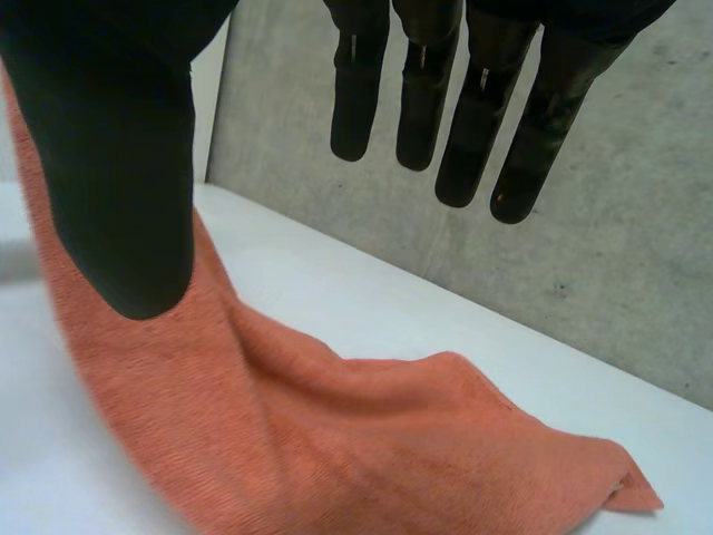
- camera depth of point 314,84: 0.827m
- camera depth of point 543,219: 0.641m
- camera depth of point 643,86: 0.553m
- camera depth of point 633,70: 0.556m
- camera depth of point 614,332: 0.612m
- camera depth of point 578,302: 0.631m
